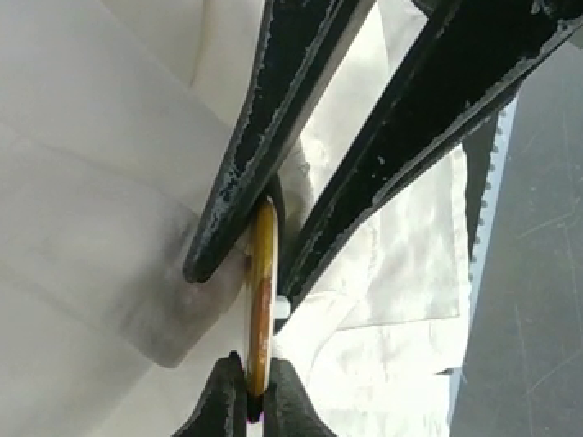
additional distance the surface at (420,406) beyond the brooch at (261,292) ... 0.23 metres.
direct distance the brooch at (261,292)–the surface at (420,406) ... 0.26 metres.
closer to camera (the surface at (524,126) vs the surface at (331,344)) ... The surface at (331,344).
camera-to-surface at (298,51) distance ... 0.11 metres.
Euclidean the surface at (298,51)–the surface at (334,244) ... 0.03 metres.
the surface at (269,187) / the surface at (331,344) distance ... 0.21 metres.
